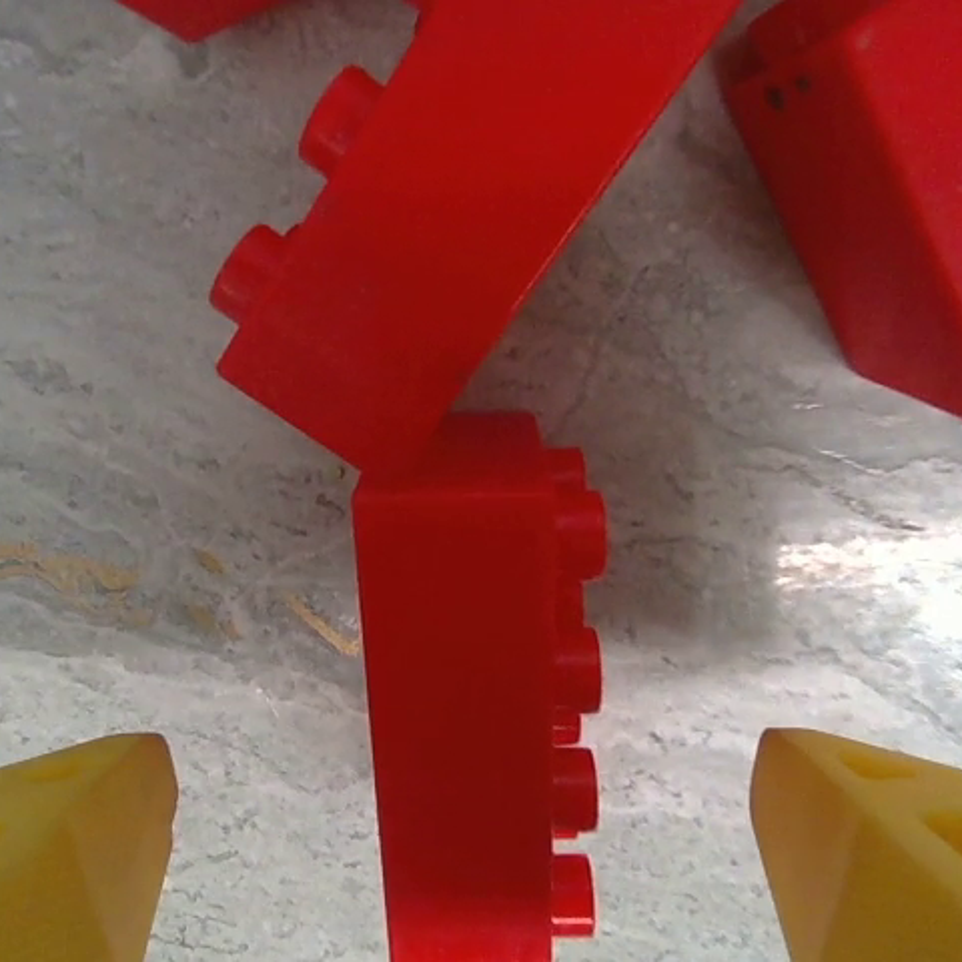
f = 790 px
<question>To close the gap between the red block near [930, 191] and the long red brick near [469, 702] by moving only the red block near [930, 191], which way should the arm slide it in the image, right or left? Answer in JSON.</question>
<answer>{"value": "left"}</answer>
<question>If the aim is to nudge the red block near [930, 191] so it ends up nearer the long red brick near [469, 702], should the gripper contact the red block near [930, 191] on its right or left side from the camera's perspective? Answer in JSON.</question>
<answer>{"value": "right"}</answer>
